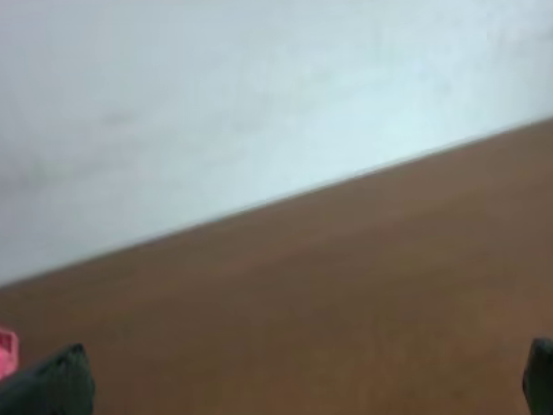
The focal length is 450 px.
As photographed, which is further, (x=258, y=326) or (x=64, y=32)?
(x=64, y=32)

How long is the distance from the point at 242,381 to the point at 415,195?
0.335 metres

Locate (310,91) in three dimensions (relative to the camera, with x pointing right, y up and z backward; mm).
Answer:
(48, 158, -608)

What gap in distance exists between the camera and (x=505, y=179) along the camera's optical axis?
1.838 ft

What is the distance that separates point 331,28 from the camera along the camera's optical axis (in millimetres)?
581

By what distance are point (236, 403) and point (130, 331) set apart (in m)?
0.162

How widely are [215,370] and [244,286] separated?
113 millimetres

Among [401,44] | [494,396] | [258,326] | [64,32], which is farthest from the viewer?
[401,44]

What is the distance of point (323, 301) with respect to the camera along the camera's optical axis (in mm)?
434

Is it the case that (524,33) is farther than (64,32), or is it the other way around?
(524,33)

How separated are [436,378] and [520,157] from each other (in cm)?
41.1

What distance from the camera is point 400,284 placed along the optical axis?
42.8 centimetres

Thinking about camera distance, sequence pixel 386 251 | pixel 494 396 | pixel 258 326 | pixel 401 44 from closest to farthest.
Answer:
pixel 494 396 → pixel 258 326 → pixel 386 251 → pixel 401 44

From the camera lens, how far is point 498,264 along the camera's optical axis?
1.381ft

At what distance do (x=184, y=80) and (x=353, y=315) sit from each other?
13.96 inches

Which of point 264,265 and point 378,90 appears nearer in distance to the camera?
point 264,265

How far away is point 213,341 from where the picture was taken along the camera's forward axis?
1.379 ft

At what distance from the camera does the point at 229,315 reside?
1.467 ft

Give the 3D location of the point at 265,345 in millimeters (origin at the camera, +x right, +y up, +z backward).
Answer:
(-9, -122, -399)

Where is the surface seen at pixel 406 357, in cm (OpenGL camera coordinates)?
(10.3, -12.0, -34.9)

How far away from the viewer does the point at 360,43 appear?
23.53 inches

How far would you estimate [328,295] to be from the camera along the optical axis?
0.438 meters

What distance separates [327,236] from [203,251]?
15.7 centimetres
